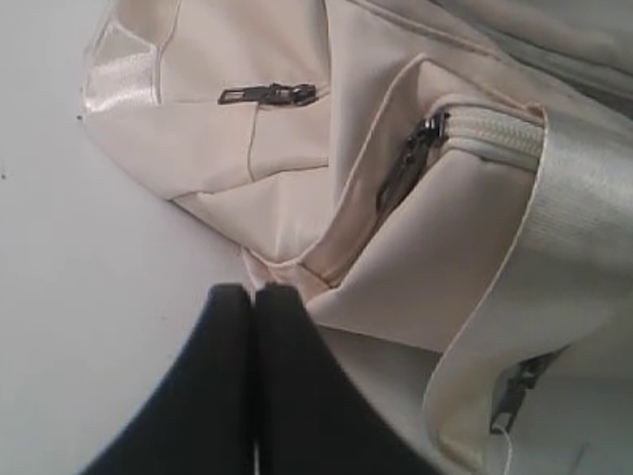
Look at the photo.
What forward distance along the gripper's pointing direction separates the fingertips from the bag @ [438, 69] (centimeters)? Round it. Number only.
11

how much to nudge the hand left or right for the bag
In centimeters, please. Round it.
5 to the right

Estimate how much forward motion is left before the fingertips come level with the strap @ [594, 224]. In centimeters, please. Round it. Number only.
9

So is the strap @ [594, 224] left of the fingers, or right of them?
right

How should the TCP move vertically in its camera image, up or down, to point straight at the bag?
up

